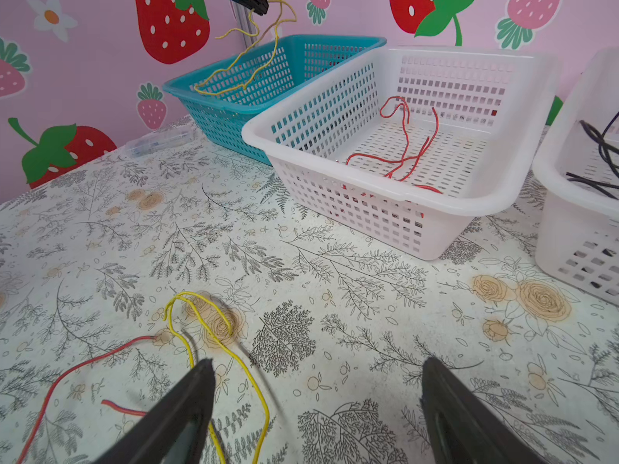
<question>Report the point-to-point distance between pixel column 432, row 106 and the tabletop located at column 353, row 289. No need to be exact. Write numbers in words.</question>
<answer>Three hundred fifty-six millimetres.</answer>
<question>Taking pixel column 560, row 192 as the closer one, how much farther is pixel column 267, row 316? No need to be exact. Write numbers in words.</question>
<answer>Eighty-eight millimetres.</answer>
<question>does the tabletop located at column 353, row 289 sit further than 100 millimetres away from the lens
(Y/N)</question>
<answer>Y.</answer>
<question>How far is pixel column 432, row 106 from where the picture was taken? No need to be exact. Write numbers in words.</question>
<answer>Four hundred thirty-six millimetres.</answer>
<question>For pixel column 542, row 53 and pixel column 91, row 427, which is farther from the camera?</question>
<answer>Pixel column 542, row 53.</answer>
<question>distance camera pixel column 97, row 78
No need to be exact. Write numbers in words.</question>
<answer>Five hundred forty-one millimetres.</answer>
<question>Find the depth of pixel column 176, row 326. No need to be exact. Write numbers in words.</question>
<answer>Two hundred fifty-eight millimetres.</answer>
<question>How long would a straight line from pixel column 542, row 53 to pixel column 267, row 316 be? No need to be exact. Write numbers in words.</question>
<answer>Four hundred sixty-seven millimetres.</answer>
